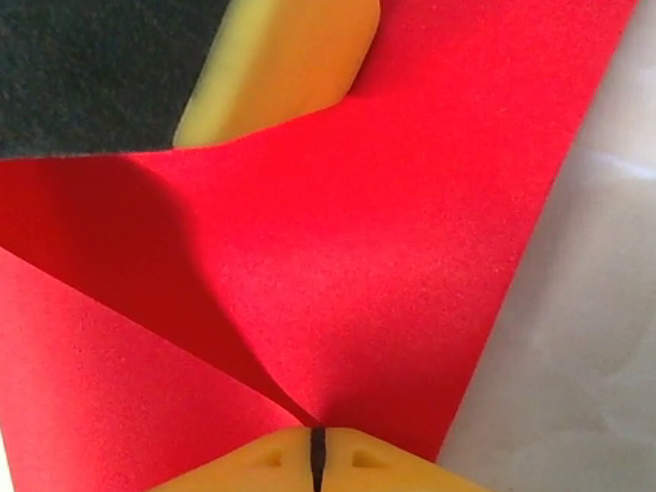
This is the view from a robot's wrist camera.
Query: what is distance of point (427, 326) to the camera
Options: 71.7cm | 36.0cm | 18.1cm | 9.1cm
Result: 9.1cm
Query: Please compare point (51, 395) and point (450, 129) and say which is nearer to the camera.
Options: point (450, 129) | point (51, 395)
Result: point (450, 129)
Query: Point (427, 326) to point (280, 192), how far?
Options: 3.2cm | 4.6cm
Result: 3.2cm
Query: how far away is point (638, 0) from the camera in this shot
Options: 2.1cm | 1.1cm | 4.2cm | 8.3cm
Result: 8.3cm
